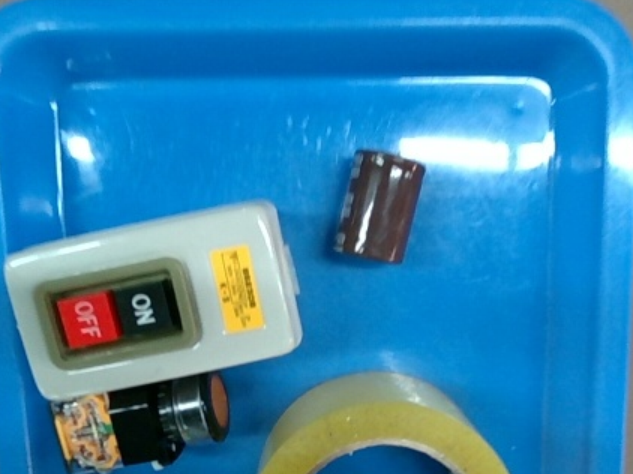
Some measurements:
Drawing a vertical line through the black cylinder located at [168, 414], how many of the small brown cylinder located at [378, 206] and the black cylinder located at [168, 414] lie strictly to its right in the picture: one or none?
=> One.
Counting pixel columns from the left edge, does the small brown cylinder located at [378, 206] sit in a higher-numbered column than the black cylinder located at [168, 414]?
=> Yes.
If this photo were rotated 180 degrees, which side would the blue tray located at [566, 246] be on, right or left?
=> Left.
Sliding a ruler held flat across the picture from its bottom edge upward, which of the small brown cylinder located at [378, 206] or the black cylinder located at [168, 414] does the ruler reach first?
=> The black cylinder.
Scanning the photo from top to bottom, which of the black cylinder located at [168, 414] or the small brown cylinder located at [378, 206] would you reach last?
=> The black cylinder.
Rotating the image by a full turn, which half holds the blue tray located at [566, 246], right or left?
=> Right.
